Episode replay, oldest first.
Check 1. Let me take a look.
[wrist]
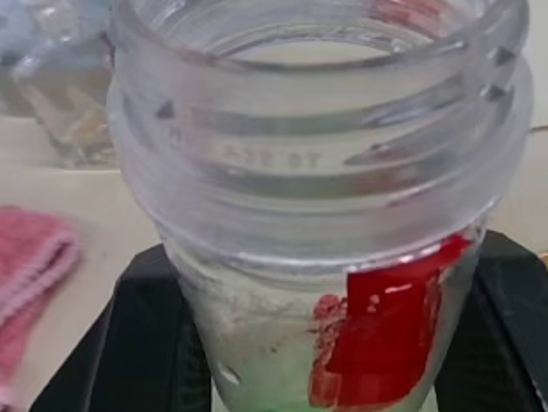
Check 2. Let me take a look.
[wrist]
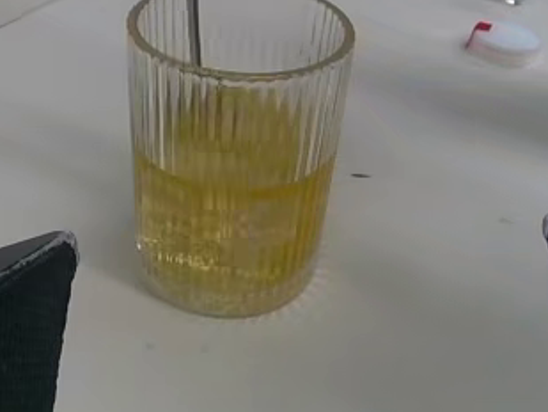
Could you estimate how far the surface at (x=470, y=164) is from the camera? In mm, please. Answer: 321 mm
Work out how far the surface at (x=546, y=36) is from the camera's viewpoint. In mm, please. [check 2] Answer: 432 mm
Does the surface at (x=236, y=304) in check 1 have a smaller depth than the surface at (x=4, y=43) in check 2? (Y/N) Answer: Y
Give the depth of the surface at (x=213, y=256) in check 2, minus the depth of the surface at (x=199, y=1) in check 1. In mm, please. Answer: 156 mm
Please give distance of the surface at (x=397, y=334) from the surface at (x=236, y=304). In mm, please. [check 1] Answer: 15 mm
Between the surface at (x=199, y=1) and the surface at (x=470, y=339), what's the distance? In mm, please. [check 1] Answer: 43 mm
